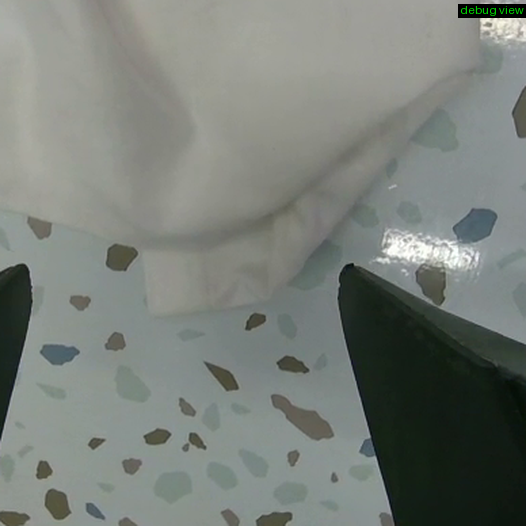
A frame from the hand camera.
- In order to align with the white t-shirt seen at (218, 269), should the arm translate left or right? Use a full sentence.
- The white t-shirt seen at (218, 269) lies to the gripper's right.
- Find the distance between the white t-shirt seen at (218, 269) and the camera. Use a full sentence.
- The z-distance from the camera to the white t-shirt seen at (218, 269) is 22.2 centimeters.
